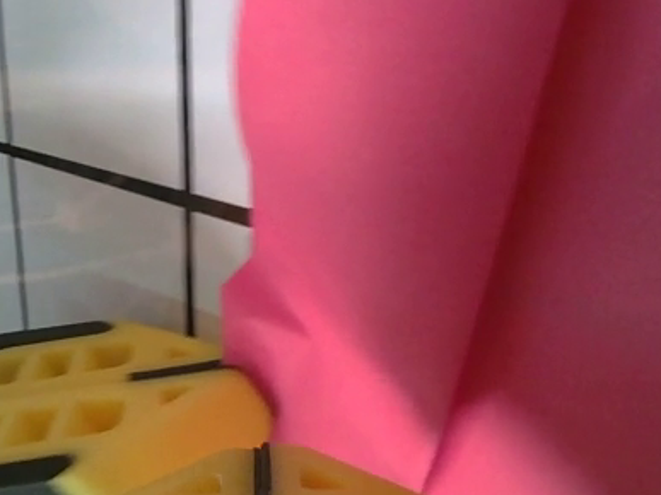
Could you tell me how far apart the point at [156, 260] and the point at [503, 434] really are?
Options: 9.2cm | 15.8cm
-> 9.2cm
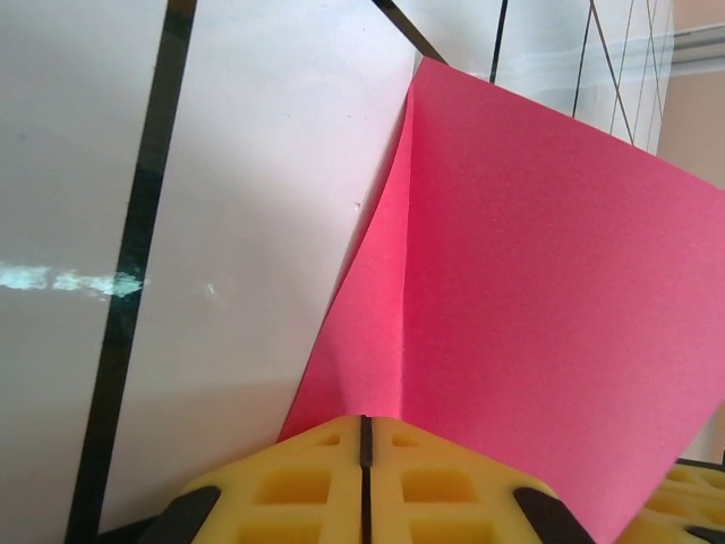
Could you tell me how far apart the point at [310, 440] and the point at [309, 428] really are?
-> 1.2cm
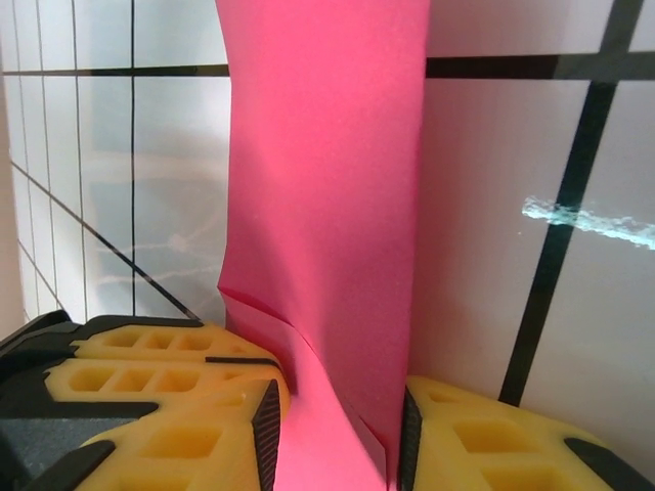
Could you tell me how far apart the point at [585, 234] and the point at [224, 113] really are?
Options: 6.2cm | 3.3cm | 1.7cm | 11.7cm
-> 11.7cm
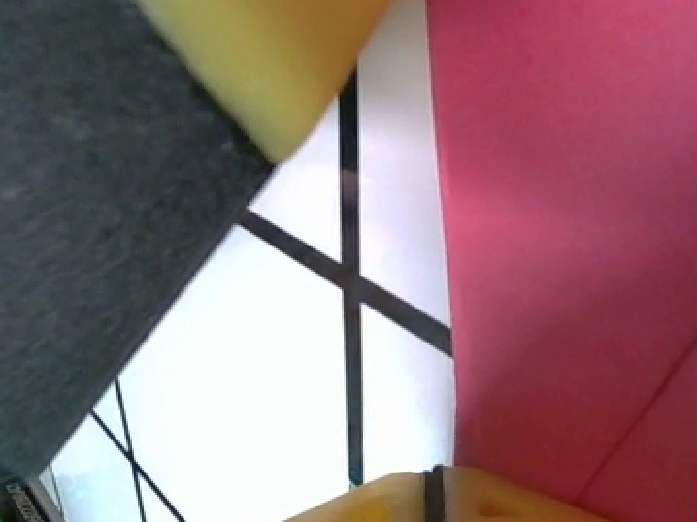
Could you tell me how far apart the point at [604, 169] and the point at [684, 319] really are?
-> 1.4cm
